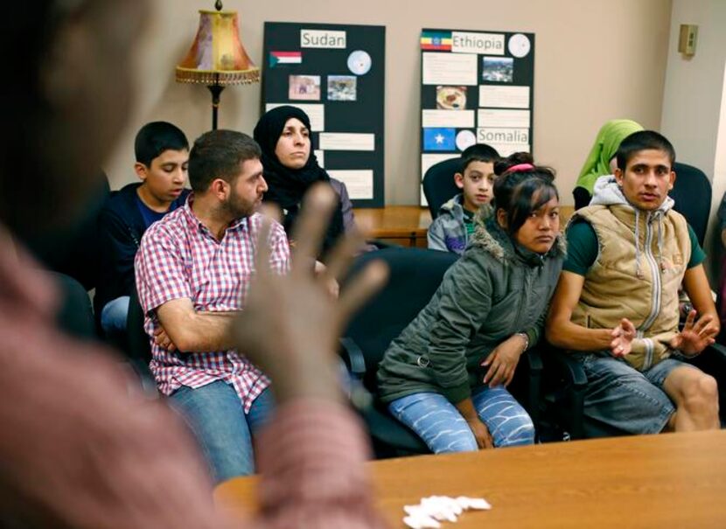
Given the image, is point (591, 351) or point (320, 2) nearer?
point (591, 351)

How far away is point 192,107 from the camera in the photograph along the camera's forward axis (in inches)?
206

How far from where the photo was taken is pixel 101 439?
0.46 meters

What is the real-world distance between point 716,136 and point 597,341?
2.61m

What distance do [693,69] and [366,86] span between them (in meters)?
1.93

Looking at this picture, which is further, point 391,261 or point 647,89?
point 647,89

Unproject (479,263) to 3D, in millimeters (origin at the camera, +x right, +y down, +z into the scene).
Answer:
(373, -3, 3078)

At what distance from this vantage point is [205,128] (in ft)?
17.3

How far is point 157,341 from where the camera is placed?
288cm

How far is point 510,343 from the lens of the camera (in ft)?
10.3

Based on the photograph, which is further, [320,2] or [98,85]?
[320,2]

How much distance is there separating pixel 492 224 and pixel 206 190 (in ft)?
3.08

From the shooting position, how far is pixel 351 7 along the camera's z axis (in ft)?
17.6

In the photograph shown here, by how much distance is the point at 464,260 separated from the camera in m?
3.12

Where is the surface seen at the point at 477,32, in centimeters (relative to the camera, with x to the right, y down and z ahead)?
(65, -133, 553)

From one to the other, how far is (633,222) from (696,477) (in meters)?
1.49

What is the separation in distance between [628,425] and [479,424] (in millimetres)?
535

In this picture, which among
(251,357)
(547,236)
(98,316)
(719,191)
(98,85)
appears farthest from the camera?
(719,191)

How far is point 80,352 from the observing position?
469mm

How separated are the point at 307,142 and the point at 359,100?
1.16 meters

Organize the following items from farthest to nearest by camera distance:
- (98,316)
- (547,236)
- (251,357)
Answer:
(98,316) → (547,236) → (251,357)

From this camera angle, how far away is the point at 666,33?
587 centimetres

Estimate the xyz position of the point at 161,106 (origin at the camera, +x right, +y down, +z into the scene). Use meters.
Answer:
(-1.09, -0.85, 5.20)
